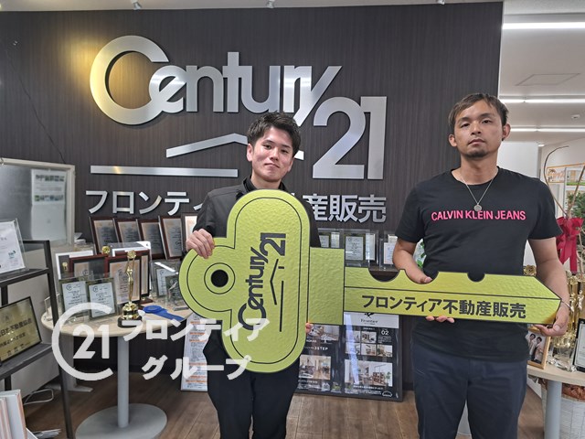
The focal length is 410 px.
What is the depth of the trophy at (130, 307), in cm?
211.9
